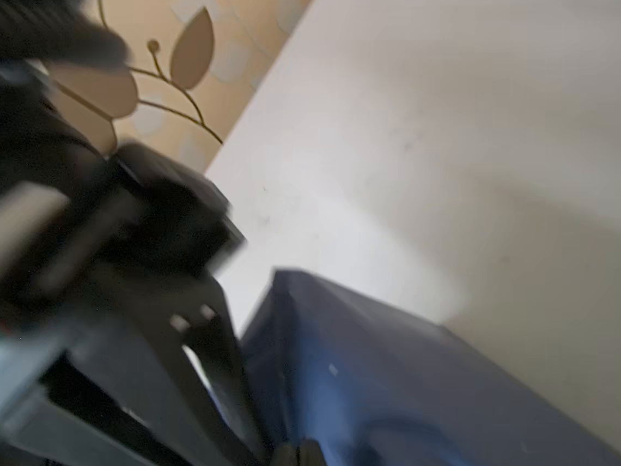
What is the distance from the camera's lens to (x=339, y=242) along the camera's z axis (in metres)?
0.331

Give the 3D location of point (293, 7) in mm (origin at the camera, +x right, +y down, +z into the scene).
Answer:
(-31, -342, 623)

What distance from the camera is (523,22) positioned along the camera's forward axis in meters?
0.304

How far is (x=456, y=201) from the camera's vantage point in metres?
0.275

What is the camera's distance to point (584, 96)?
24.9 centimetres

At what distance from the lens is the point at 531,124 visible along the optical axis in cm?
26.4

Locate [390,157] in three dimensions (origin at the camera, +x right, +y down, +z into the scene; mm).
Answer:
(70, -62, 335)

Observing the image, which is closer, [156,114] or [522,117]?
[522,117]

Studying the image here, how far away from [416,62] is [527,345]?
261 mm

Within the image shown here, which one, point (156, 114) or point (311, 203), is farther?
point (156, 114)

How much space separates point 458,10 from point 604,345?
29.6 cm

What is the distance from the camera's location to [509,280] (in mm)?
230

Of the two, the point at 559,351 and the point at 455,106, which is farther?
the point at 455,106

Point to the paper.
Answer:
[439, 417]

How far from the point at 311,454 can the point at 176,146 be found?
0.618 m

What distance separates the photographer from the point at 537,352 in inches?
8.10

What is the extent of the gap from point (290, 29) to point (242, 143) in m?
0.227

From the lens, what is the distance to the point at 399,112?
351 millimetres
